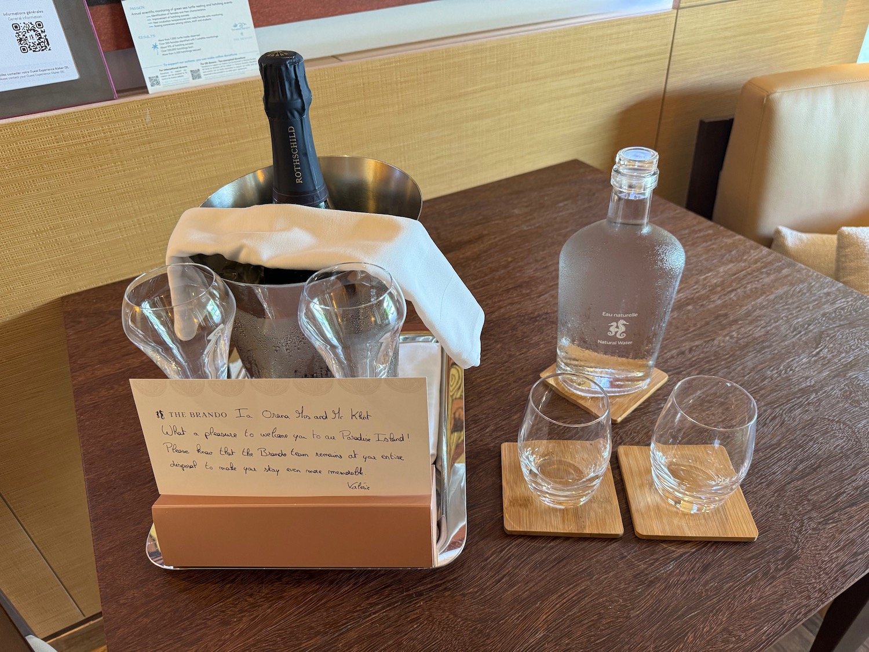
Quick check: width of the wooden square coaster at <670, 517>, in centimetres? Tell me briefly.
11.6cm wide.
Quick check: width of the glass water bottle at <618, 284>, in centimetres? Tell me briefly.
10.6cm wide.
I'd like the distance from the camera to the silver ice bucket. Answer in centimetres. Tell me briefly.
62.6cm, roughly.
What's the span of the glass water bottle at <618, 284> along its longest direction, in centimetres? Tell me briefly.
About 22.2cm.
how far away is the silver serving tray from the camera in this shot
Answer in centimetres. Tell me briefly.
Close to 71.9cm.
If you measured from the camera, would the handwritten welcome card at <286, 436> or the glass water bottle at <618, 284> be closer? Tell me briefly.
The handwritten welcome card, it seems.
